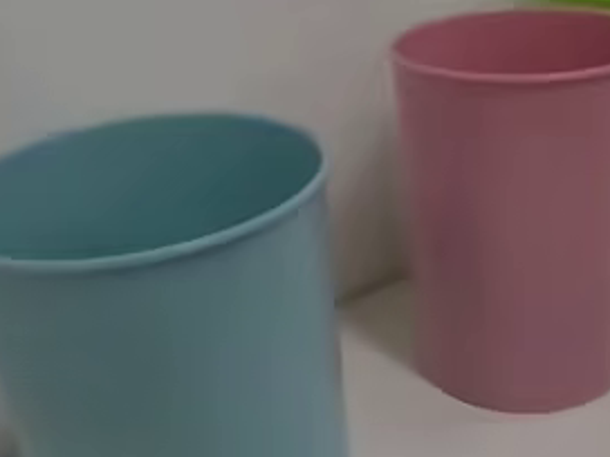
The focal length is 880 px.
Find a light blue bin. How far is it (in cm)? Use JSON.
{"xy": [162, 393], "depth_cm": 33.0}
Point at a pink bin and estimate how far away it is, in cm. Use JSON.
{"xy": [528, 216], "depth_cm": 49.6}
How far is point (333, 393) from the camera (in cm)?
39.8
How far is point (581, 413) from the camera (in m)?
0.558
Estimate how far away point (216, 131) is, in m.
0.431
